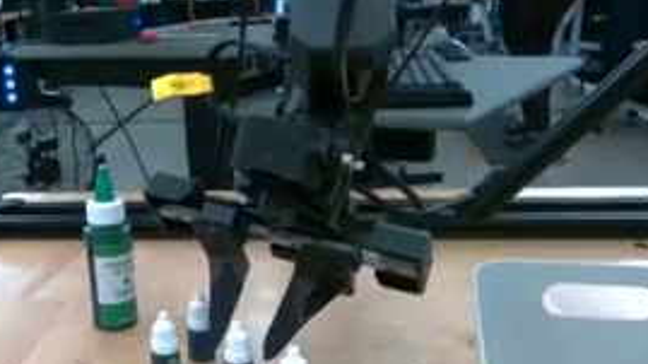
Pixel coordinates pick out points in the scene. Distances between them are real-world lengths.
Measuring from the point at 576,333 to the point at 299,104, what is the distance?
0.674ft

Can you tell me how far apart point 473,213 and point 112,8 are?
31.12 inches

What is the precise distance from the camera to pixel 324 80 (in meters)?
0.467

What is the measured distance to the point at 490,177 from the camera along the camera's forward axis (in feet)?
2.513

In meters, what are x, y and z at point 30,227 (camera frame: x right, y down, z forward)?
(-0.301, 0.044, 0.766)

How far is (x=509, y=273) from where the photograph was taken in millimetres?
453

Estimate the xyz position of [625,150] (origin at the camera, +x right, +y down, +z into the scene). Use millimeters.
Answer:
(1387, -129, 4081)

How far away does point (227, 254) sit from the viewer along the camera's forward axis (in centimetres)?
47.9

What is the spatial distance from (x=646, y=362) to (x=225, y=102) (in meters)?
0.796

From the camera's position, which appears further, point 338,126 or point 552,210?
point 552,210

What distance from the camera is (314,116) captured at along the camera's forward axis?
494mm

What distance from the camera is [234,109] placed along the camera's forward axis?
1120mm

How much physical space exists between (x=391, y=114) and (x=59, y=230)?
44.7cm

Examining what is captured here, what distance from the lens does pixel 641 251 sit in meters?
0.732

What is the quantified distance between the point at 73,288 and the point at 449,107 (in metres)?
0.558

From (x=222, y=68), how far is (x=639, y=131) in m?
3.889

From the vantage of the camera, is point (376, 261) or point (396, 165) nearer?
point (376, 261)

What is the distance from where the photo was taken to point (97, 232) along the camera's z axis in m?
0.531

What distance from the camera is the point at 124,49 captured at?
121.0 cm

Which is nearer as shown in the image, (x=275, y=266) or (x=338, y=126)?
(x=338, y=126)

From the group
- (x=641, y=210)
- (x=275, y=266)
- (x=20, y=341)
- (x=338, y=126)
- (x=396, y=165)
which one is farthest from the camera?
(x=396, y=165)

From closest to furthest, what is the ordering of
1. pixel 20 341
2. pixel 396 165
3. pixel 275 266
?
pixel 20 341 < pixel 275 266 < pixel 396 165

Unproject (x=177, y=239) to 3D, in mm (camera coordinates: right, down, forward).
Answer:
(-145, 56, 758)
